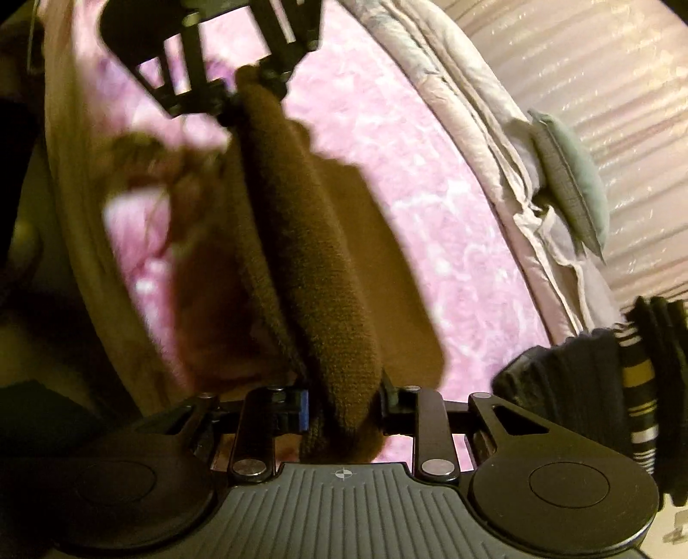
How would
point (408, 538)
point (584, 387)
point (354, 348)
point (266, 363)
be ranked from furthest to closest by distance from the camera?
point (584, 387) → point (266, 363) → point (354, 348) → point (408, 538)

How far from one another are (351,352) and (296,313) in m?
0.022

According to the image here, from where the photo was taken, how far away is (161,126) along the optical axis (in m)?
0.223

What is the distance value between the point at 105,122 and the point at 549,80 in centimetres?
206.5

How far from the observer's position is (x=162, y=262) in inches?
8.06

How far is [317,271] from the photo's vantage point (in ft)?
0.346

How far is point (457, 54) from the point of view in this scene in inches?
25.34

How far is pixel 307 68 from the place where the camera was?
405 millimetres

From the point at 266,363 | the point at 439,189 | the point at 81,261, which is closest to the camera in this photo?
the point at 81,261

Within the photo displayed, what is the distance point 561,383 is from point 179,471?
524mm

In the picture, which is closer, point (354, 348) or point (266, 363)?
point (354, 348)

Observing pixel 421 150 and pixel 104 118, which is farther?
pixel 421 150

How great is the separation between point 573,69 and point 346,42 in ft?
5.216

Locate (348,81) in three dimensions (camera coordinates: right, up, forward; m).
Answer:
(0.005, 0.378, 0.479)

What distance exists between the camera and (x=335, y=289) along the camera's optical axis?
0.106 m

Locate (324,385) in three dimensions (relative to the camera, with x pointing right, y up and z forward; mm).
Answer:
(-7, -30, 101)

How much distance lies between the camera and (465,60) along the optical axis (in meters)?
0.647

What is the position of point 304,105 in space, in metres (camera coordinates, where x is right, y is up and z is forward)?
(-0.054, 0.244, 0.360)

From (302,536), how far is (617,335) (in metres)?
0.541

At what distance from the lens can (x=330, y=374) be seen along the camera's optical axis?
0.333 ft

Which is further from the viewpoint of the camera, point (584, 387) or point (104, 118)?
point (584, 387)

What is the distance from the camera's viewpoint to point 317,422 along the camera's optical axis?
0.337 feet

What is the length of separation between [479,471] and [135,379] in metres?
0.203
